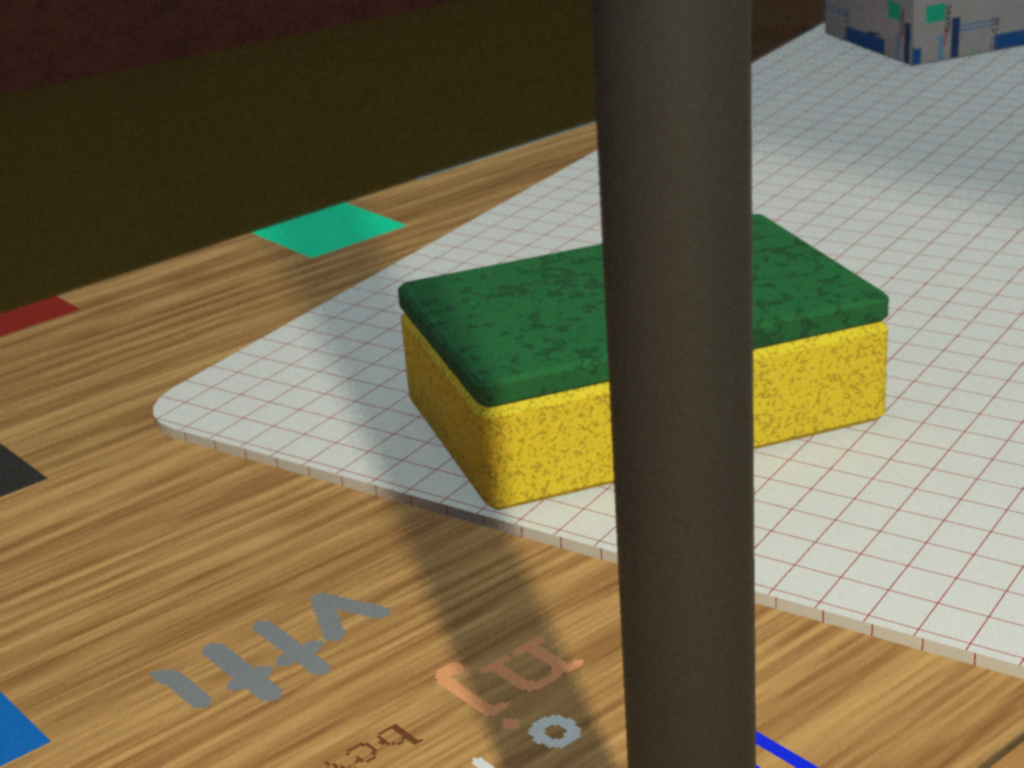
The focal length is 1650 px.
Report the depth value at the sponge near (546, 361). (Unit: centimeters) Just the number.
33.4
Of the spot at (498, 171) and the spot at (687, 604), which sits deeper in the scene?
spot at (498, 171)
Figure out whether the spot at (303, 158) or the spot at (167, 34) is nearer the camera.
spot at (303, 158)
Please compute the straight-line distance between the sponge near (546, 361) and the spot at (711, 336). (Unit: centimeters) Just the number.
17.6
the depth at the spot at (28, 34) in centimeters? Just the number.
374.0
